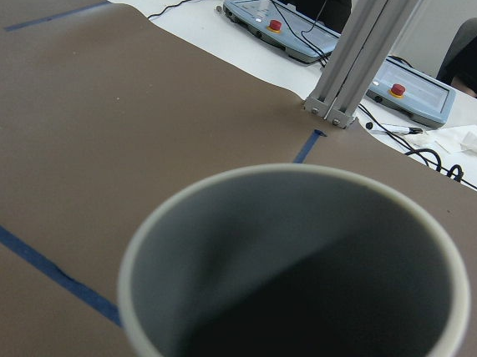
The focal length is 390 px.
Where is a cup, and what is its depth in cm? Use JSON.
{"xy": [276, 258], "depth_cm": 14.8}
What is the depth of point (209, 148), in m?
0.432
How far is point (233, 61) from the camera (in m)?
0.840
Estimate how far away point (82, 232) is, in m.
0.308
